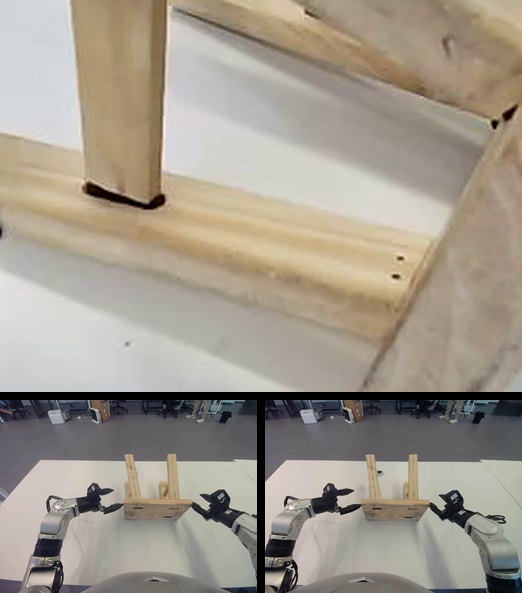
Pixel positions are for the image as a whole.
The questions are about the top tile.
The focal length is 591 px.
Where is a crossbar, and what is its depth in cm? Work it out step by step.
Location: (120, 36)
Opposite edges: (75, 43), (165, 43)
Apparent size = 165 - 75 = 90 px
Actual size ≈ 2.9 cm
Depth = focal length × actual size / apparent size = 591 × 2.9 / 90 = 19.0 cm
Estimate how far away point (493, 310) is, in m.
0.12
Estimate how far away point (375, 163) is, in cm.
28.6
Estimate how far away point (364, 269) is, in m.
0.20
